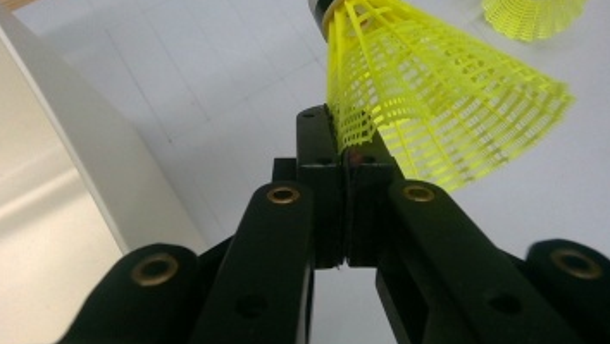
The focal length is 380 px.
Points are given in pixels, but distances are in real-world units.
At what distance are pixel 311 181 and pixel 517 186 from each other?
8.80 inches

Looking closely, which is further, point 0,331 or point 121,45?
point 121,45

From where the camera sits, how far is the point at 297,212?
7.5 centimetres

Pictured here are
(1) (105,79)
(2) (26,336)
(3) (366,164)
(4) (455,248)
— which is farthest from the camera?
(1) (105,79)

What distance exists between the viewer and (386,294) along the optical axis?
85mm

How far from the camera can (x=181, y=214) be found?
0.750ft

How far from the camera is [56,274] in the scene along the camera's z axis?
0.235m

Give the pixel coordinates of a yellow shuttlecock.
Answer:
(426, 100)

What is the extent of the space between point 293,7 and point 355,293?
212 mm

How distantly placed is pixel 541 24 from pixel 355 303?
0.800 ft

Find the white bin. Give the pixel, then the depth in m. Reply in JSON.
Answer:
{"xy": [23, 203], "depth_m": 0.242}

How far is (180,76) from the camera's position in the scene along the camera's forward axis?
0.878ft

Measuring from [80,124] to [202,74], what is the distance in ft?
0.498

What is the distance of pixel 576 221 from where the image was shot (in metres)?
0.253

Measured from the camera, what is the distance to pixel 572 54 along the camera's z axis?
0.920 ft

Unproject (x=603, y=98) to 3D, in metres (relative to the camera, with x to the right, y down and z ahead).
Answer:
(0.224, -0.055, 0.273)

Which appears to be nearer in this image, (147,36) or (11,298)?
(11,298)

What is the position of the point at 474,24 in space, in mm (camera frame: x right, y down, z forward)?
(132, -115, 284)

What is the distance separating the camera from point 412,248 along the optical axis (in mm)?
68
